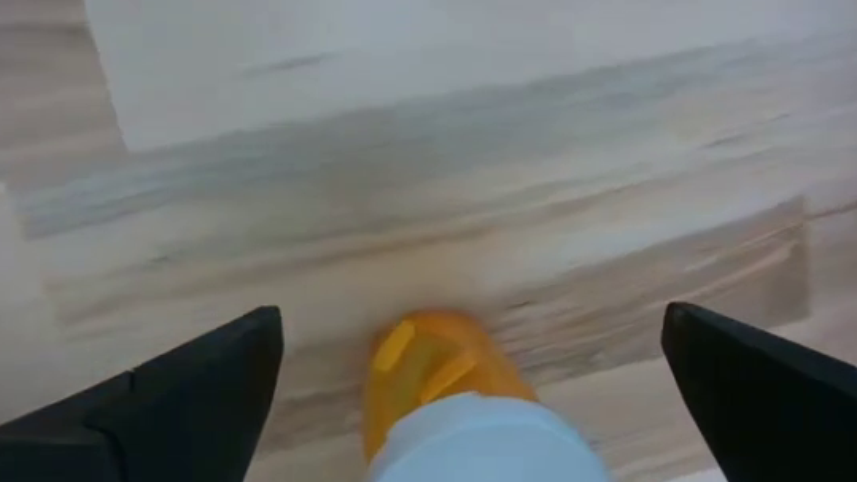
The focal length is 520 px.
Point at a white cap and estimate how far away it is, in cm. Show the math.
Position in the image: (482, 457)
Endpoints: (377, 456), (597, 456)
Size in the image = 597 - 377 = 220 px
Real size ~ 3.4 cm
Depth = focal length * real size / size in the image = 520 * 3.4 / 220 = 8.0 cm
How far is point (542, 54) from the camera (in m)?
0.134
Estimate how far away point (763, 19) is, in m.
0.140
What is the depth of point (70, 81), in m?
0.120
